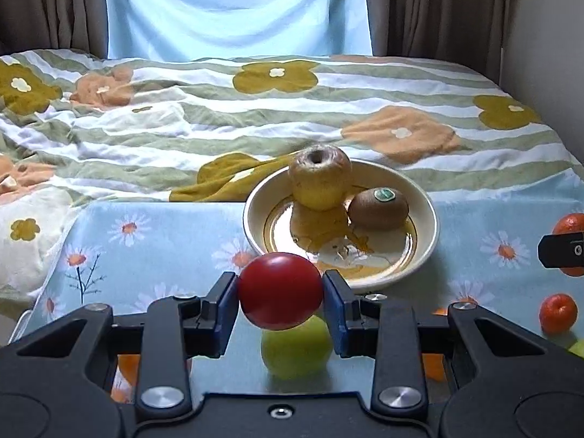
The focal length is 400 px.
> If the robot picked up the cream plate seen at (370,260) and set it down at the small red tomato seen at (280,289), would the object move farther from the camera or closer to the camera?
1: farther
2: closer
2
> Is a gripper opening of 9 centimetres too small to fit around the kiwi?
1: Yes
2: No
2
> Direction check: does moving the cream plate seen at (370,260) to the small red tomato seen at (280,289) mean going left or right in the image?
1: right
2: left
2
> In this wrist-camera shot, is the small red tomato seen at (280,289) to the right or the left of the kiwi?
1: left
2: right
1
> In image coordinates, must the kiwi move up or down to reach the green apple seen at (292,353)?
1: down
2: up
1
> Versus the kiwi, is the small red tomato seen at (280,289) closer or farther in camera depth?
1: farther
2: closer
2
